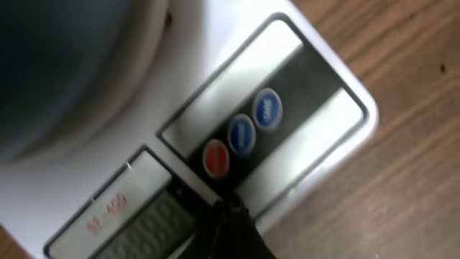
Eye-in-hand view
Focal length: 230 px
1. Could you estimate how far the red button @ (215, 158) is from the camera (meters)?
0.096 meters
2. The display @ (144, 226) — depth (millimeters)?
101 millimeters
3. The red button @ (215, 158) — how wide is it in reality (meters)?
0.011 meters
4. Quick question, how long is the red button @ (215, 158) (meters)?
0.017 meters
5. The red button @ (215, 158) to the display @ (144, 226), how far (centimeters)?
4.4 centimeters
